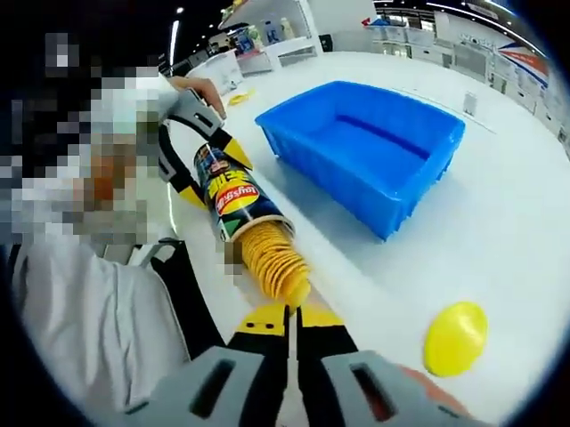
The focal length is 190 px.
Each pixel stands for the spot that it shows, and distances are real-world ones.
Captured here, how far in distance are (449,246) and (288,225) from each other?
16.4cm

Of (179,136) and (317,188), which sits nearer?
(317,188)

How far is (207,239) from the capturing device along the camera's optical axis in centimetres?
23.4

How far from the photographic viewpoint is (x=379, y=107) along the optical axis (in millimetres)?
225

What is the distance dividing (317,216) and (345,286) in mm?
83

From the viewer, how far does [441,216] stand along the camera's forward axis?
159mm

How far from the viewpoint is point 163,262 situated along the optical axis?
356 mm

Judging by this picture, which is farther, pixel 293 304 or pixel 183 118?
pixel 183 118

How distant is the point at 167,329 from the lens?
0.641ft

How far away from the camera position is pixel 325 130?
0.968 feet

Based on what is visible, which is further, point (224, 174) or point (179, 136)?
point (179, 136)

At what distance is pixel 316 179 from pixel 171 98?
0.193 metres

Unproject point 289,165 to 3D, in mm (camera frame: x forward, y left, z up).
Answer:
(272, 9, 72)

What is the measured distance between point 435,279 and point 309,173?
0.598 ft

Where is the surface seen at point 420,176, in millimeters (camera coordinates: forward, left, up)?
(109, -89, 26)

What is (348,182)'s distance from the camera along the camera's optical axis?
0.152 metres

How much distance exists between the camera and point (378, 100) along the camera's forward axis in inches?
8.67

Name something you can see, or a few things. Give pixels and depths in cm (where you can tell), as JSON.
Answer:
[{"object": "white tabletop", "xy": [525, 230]}, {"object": "blue box", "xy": [370, 154], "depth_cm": 23.5}, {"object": "yellow lid", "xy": [455, 338]}]
